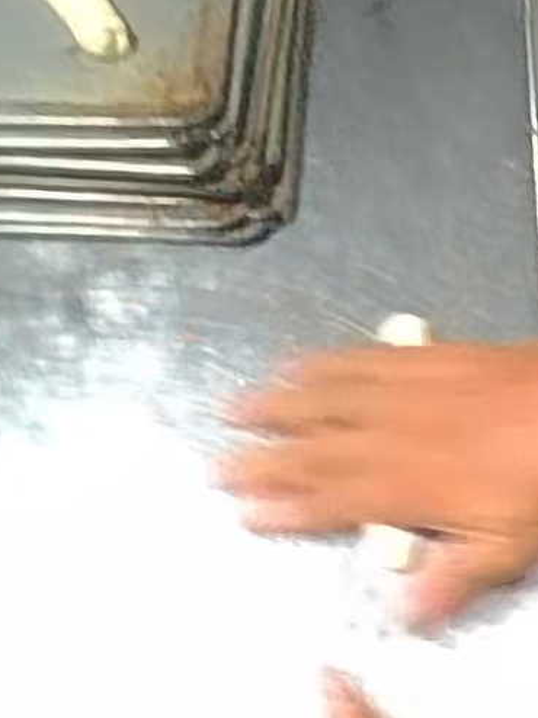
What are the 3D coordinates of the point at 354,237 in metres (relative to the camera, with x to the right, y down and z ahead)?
(0.043, -0.060, 0.487)

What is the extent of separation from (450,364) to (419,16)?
23.3cm

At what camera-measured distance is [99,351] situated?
46.8 centimetres

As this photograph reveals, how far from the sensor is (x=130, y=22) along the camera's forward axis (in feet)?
1.55

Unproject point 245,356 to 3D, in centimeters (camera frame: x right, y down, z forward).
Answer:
(-1.1, -0.1, 45.9)

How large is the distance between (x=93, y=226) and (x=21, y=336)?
0.06 m

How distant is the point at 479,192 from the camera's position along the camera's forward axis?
0.50 metres

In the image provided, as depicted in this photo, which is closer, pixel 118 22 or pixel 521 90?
pixel 118 22

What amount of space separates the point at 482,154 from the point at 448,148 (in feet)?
0.06

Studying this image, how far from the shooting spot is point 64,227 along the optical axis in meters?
0.49

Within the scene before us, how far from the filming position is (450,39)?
54.3 centimetres

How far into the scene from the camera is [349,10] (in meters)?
0.55

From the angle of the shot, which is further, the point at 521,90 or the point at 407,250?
the point at 521,90

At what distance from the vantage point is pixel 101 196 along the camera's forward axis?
476 millimetres

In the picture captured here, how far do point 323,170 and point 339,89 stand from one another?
2.00 inches

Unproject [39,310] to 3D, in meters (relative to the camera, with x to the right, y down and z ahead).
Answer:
(-0.109, -0.023, 0.479)

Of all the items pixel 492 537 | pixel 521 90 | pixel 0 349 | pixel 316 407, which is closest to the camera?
pixel 492 537

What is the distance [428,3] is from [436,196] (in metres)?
0.12

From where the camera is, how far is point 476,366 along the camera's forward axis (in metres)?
0.40

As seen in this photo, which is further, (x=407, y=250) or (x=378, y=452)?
(x=407, y=250)

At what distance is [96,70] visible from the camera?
0.46m

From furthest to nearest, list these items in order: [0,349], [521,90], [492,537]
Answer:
1. [521,90]
2. [0,349]
3. [492,537]

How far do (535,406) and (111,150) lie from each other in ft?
0.72
